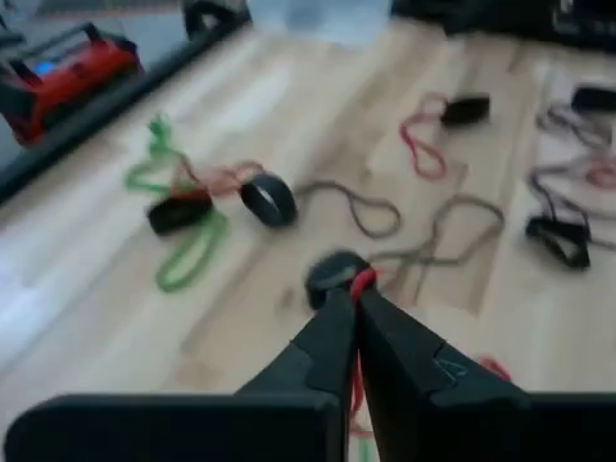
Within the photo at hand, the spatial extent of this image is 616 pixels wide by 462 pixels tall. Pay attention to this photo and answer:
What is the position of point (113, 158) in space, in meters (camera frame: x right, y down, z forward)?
(-0.190, -0.071, 0.411)

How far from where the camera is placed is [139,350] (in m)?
0.277

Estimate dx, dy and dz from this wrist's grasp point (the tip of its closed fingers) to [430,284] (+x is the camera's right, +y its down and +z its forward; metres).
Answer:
(0.077, 0.019, 0.192)

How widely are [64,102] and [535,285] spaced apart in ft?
5.199

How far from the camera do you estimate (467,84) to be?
47.3cm

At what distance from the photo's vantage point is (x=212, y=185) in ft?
1.241

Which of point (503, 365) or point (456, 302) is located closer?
point (503, 365)

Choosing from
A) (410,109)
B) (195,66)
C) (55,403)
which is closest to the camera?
(55,403)

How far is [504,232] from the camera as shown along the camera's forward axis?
1.080 feet

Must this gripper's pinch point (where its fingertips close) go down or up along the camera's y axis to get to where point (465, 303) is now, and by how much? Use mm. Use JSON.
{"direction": "down", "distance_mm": 31}

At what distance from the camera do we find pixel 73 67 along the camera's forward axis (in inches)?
57.25

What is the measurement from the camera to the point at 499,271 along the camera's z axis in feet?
1.002

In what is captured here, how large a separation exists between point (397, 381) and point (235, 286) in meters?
0.248

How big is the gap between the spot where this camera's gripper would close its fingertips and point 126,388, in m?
0.213

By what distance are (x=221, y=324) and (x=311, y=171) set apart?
0.549 feet

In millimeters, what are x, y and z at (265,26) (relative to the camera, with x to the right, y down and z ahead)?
(-59, -282, 575)

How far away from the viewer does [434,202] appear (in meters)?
0.354

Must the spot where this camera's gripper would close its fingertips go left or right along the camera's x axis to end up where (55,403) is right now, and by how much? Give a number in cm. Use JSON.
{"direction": "left", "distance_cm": 3.5}

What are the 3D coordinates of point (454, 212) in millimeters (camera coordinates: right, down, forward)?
(123, -16, 346)

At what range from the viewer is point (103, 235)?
1.133ft

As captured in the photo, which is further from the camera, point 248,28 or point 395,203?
point 248,28

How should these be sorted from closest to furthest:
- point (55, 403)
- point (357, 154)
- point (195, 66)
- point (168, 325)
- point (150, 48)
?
point (55, 403)
point (168, 325)
point (357, 154)
point (195, 66)
point (150, 48)

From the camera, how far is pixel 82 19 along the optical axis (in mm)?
2584

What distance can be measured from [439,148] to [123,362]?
0.325m

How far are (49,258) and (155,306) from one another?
10.7cm

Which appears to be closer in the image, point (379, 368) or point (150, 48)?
point (379, 368)

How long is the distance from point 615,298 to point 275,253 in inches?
9.77
